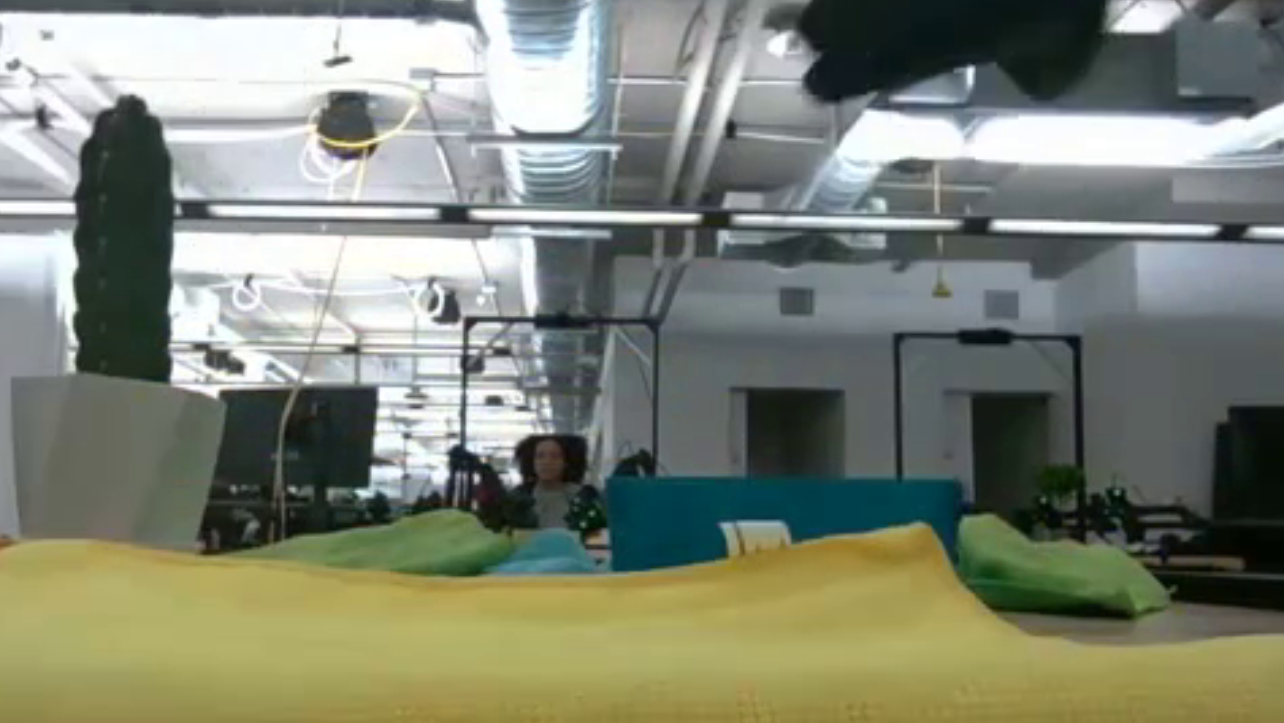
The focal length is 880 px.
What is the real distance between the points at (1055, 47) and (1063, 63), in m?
0.021
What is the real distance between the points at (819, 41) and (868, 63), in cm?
3.7
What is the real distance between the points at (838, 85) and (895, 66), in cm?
1.7
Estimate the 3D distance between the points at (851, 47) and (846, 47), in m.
0.002
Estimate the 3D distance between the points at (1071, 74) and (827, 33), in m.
0.125
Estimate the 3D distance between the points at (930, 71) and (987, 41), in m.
0.017
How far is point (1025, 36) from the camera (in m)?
0.264
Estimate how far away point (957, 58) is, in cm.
26.5
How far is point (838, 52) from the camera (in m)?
0.270
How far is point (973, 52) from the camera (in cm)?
26.5
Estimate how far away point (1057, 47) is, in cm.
29.1
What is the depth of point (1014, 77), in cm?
32.3
